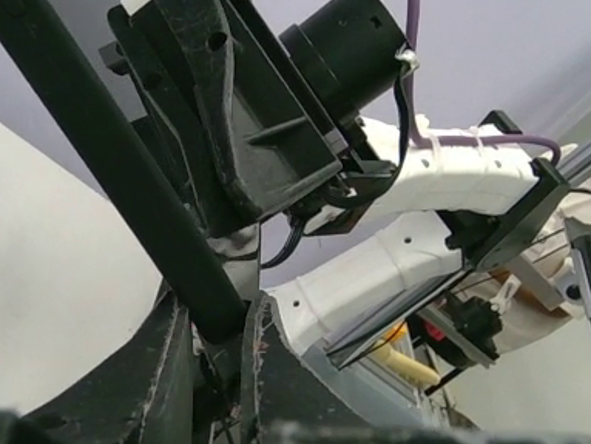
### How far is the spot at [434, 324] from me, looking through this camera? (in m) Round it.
1.54m

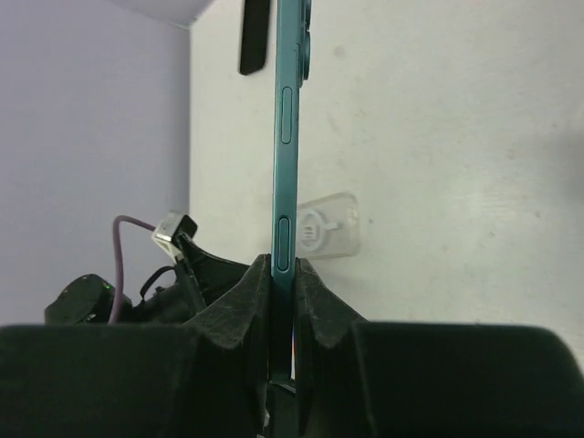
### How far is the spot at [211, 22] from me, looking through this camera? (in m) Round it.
0.75m

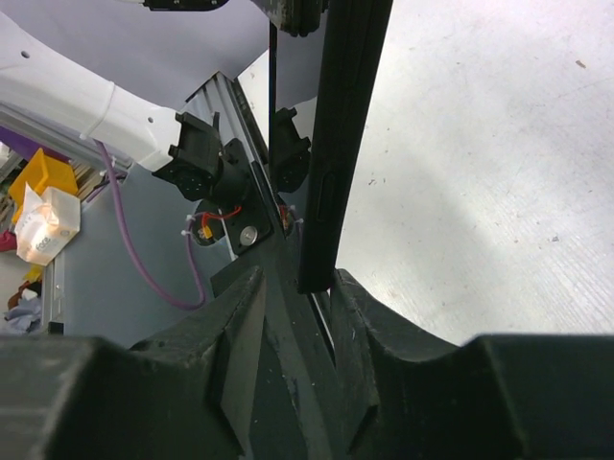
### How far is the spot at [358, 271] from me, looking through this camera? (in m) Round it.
0.43m

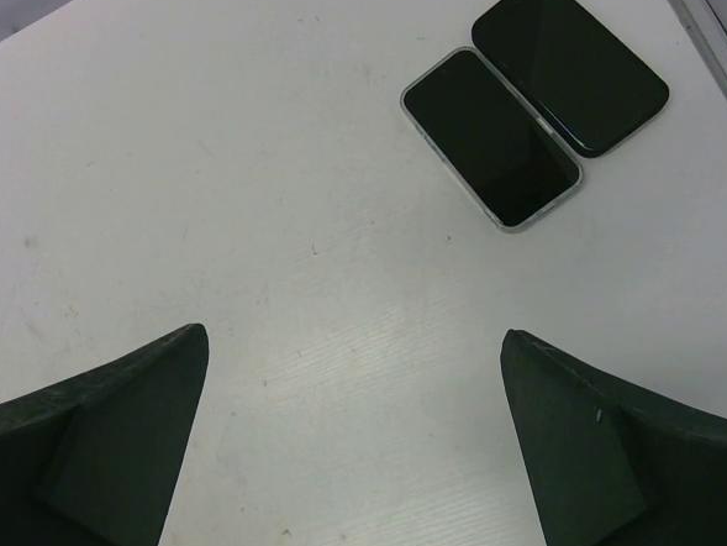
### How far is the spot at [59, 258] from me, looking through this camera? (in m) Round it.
0.48m

